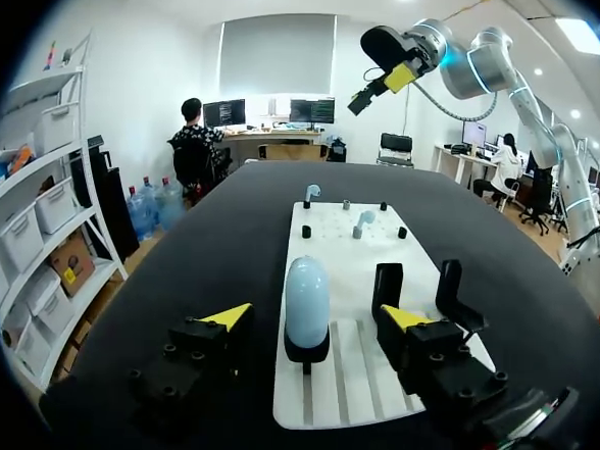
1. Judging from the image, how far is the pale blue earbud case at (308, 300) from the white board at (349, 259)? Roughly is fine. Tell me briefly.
Estimated: 118 millimetres.
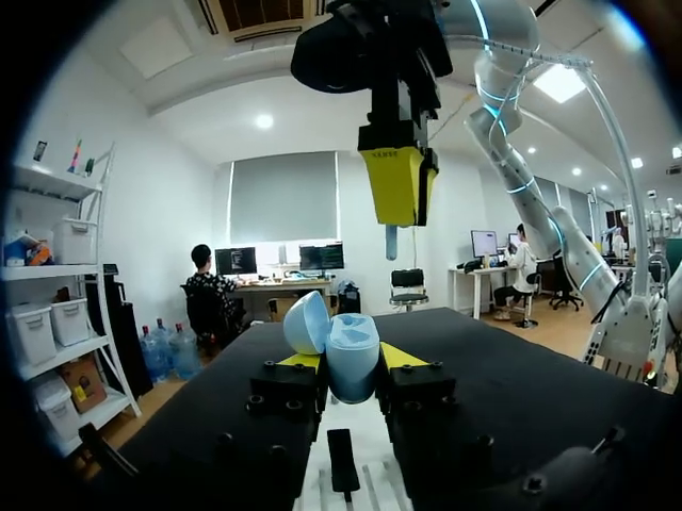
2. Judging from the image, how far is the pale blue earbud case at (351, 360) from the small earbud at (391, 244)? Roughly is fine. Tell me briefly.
Estimated: 65 millimetres.
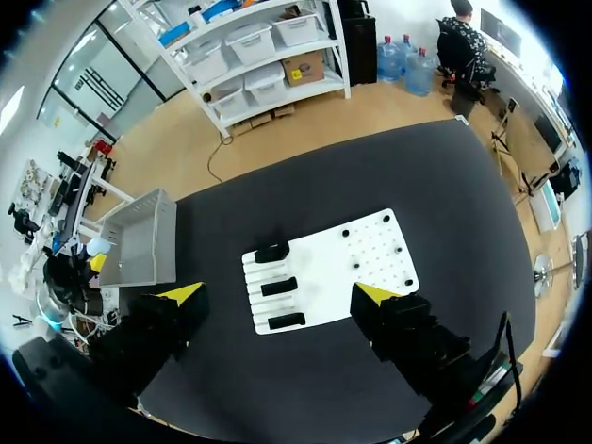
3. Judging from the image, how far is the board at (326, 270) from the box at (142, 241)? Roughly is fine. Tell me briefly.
Estimated: 531 millimetres.
